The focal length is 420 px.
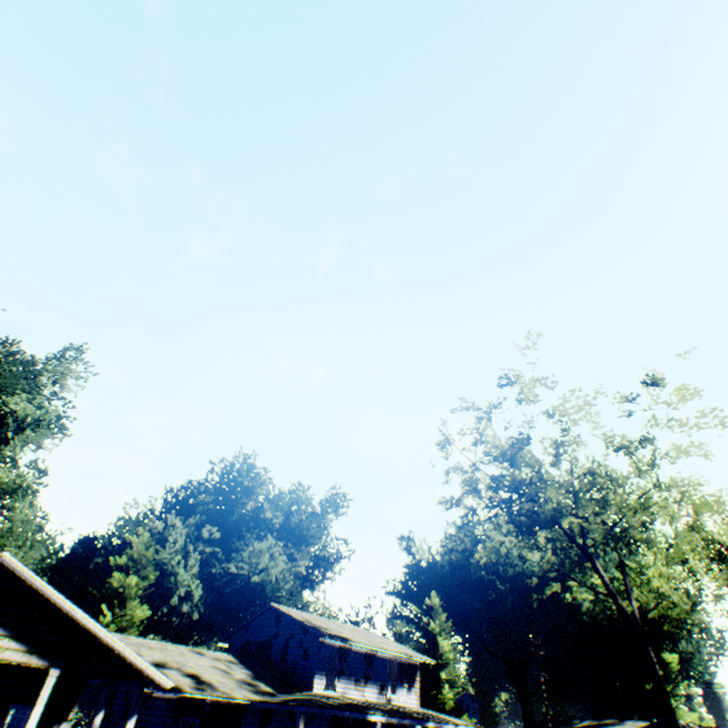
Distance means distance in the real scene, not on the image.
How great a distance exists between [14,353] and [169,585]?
79.5 ft

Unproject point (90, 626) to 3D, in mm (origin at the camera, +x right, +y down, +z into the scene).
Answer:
(-7664, 7393, 10962)

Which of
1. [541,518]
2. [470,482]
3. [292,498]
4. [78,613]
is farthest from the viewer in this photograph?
[292,498]

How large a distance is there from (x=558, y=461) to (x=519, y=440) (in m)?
3.38

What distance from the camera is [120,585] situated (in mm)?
31203

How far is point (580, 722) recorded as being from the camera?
47.0 metres

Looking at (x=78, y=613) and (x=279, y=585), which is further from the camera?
(x=279, y=585)

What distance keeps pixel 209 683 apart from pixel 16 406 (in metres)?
29.4

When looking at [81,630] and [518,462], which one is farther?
[518,462]

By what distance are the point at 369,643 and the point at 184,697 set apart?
1248 cm

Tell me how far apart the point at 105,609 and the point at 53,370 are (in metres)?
24.4

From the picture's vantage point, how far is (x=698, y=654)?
213ft

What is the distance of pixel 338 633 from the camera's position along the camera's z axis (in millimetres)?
25696

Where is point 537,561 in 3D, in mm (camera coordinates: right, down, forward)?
(31113, 35808, 73787)

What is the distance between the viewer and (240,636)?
1177 inches

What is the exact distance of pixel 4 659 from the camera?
980 centimetres

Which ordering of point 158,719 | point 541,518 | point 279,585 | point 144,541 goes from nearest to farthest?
point 158,719, point 541,518, point 144,541, point 279,585

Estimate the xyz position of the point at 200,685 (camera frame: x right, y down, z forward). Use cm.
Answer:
(-776, 1538, 1863)

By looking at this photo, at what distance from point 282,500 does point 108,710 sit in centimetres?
3197

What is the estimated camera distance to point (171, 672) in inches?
745

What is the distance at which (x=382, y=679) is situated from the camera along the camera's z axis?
27.1 meters

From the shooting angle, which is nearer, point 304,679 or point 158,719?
point 158,719

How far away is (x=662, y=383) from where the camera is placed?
21.7 metres
